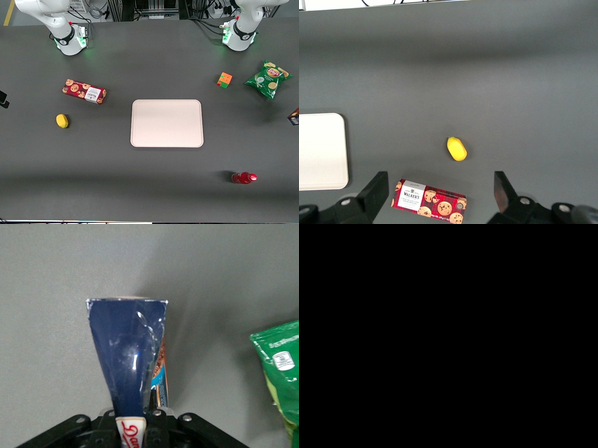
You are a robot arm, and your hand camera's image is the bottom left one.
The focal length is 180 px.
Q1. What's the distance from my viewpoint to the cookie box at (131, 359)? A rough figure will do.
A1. Estimated at 4in.

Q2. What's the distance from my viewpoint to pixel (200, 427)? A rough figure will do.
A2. Estimated at 4in.

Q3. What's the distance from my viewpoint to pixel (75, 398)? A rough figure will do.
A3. Estimated at 10in.

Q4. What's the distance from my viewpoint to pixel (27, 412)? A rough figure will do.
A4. Estimated at 10in.

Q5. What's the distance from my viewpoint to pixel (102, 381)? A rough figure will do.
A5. Estimated at 10in.

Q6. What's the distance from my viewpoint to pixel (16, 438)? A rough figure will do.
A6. Estimated at 11in.

